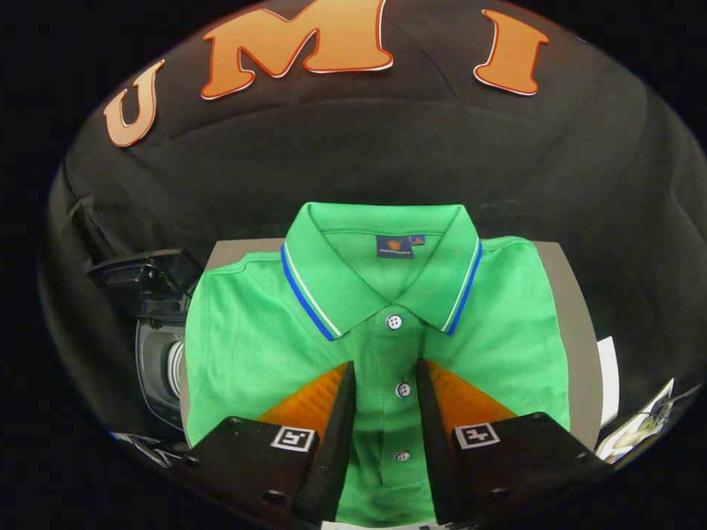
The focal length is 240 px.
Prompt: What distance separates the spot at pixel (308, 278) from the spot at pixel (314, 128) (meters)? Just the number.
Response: 0.384

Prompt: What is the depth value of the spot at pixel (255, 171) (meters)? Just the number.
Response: 0.477

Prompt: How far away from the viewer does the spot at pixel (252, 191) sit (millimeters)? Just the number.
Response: 530

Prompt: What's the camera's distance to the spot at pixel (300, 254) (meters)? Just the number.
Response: 0.178

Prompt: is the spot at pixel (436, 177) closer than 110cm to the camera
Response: Yes

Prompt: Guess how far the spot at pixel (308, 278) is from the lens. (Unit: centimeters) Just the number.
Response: 17.0

